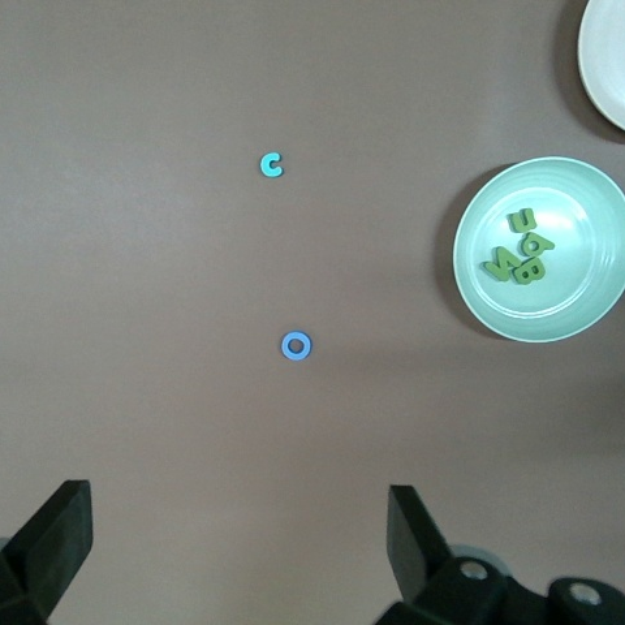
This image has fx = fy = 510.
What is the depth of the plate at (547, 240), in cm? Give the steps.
True size ≈ 19.8 cm
Edges: (477, 317), (612, 181)
Apparent size = √((612 − 477)² + (317 − 181)²) = 192 px
Distance from the camera = focal length × true size / apparent size = 510 × 19.8 / 192 = 52.6 cm
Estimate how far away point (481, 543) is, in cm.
62.1
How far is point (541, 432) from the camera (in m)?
0.598
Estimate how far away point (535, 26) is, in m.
0.524
